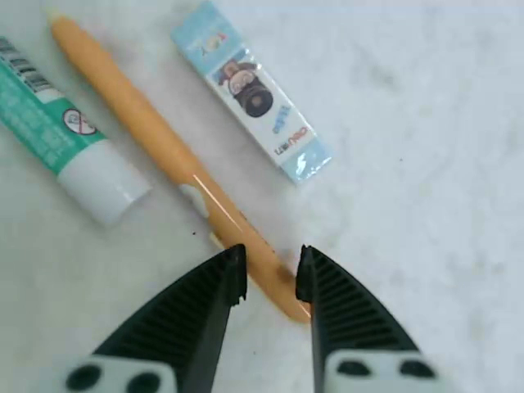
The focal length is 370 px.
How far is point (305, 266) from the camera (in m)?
0.12
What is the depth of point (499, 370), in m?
0.15
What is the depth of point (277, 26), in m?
0.13
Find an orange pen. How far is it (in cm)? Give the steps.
Position in the image: (148, 127)
Edges: (169, 178), (195, 156)
Apparent size = sqrt((195 - 169)**2 + (178 - 156)**2) = 34 px
Actual size ~ 1.2 cm
Distance = focal length * actual size / apparent size = 370 * 1.2 / 34 = 13.1 cm
